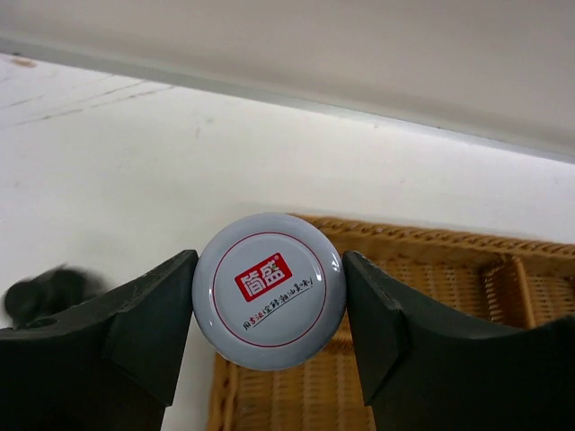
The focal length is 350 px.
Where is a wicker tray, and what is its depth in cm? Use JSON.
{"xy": [504, 280], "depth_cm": 34.5}
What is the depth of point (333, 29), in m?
0.390
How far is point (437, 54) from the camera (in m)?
0.398
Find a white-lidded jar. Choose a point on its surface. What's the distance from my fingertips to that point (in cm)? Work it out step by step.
Where the fingertips would meet: pixel (269, 259), depth ~ 14.9 cm
White-lidded jar: pixel (268, 287), depth ~ 13.5 cm
Ahead = object depth - fingertip depth = 13.5 - 14.9 = -1.4 cm
Right of the fingertips ~ 0.0 cm
Down from the fingertips ~ 0.9 cm
Straight-line distance = sqrt(ahead**2 + right**2 + down**2) = sqrt((-1.4)**2 + 0.0**2 + 0.9**2) = 1.7 cm
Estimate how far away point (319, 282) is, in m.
0.135
